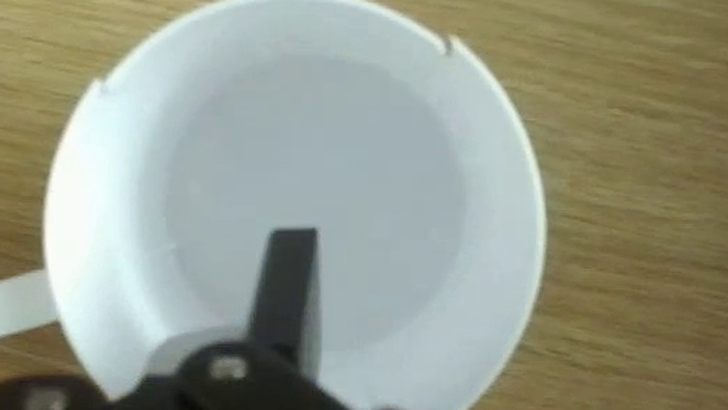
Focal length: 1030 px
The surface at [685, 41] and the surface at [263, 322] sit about 0.136m from each other.
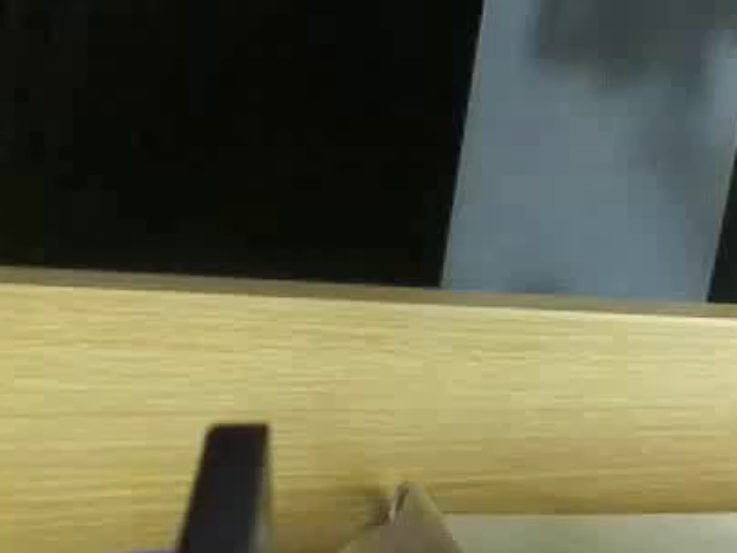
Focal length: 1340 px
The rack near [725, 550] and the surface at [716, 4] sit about 0.437m from each other.
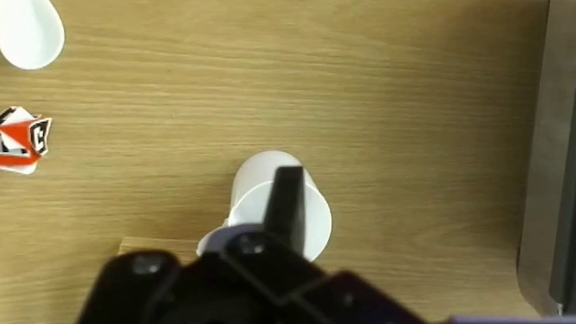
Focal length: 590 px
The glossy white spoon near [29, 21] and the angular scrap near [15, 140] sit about 0.085m from each other.
